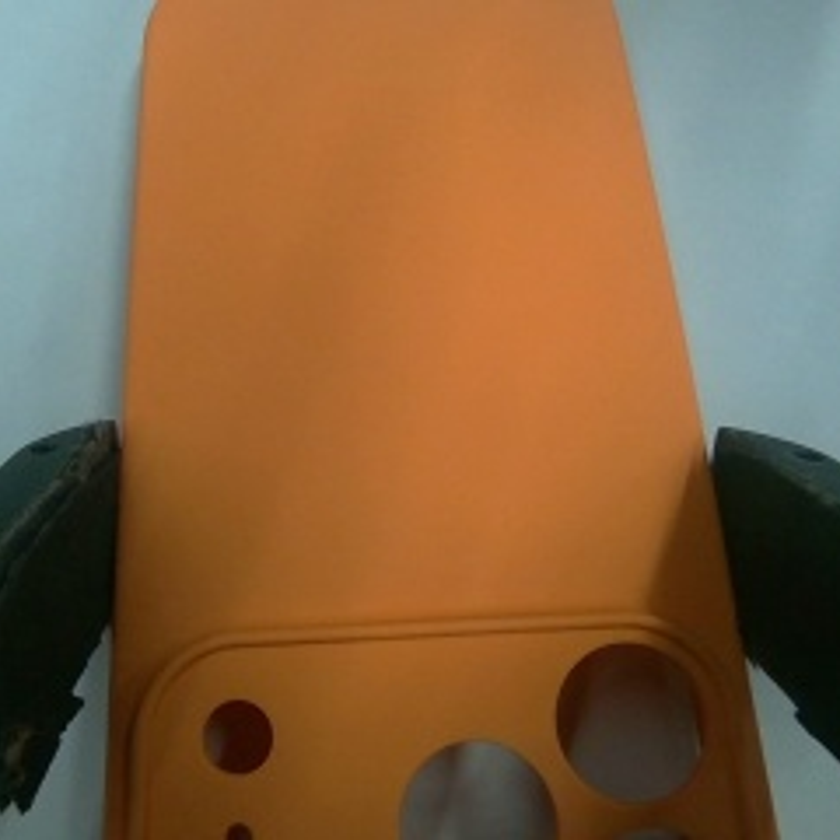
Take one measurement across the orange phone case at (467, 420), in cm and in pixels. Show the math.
Actual span ≈ 6.6 cm
Edge pixels: (124, 420), (698, 420)
Span in pixels = 698 − 124 = 574 px
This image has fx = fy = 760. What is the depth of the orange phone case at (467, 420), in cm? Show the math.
Depth = focal length × actual span ÷ span in pixels = 760 × 6.6 ÷ 574 = 8.7 cm
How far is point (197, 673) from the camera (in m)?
0.076
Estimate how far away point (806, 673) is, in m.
0.074
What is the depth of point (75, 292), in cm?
12.1
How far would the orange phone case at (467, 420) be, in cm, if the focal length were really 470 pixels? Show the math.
Depth = focal length × actual span ÷ span in pixels = 470 × 6.6 ÷ 574 = 5.4 cm
